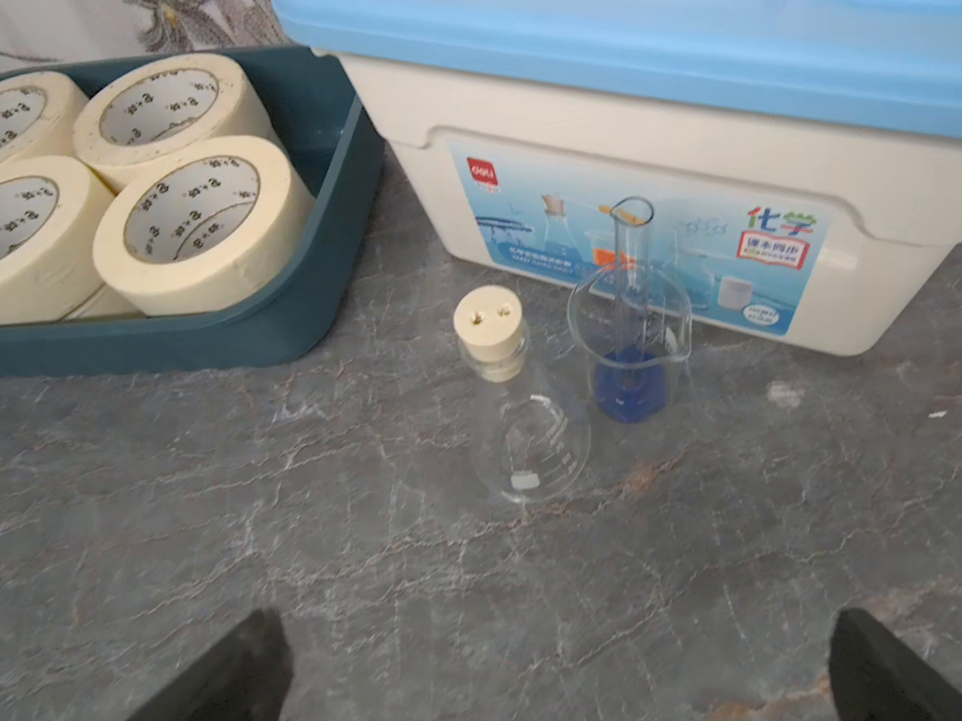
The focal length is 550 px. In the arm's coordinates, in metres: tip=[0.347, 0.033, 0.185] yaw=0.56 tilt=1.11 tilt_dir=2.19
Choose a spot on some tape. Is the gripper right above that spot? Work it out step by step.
Tape: pixel (201, 230)
Going straight down, the gripper lands at: (608, 720)
Gap right in the image ≈ -0.241 m
Gap up in the image ≈ 0.237 m
Image right, in the arm's axes = (cos(yaw), sin(yaw)) = (cos(0.56), sin(0.56)) = (0.847, 0.531)
Image up, in the arm's axes = (-sin(yaw), cos(yaw)) = (-0.531, 0.847)
Move = gap right × image right + gap up × image up = -0.241 × (0.847, 0.531) + 0.237 × (-0.531, 0.847) = (-0.330, 0.073) m
Goal = tip + move = (0.347, 0.033) + (-0.330, 0.073) = (0.017, 0.106) m
Distance to move = √((-0.330)² + 0.073²) = 0.338 m
Lined up (within 0.02 m)? 0.338 ≥ 0.02, so no
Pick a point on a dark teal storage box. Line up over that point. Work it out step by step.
Dark teal storage box: pixel (146, 346)
Going straight down, the gripper lands at: (608, 720)
Gap right in the image ≈ -0.253 m
Gap up in the image ≈ 0.163 m
Image right, in the arm's axes = (cos(yaw), sin(yaw)) = (cos(0.56), sin(0.56)) = (0.847, 0.531)
Image up, in the arm's axes = (-sin(yaw), cos(yaw)) = (-0.531, 0.847)
Move = gap right × image right + gap up × image up = -0.253 × (0.847, 0.531) + 0.163 × (-0.531, 0.847) = (-0.301, 0.004) m
Goal = tip + move = (0.347, 0.033) + (-0.301, 0.004) = (0.046, 0.037) m
Distance to move = √((-0.301)² + 0.004²) = 0.301 m
Already lined up (within 0.02 m)? 0.301 ≥ 0.02, so no
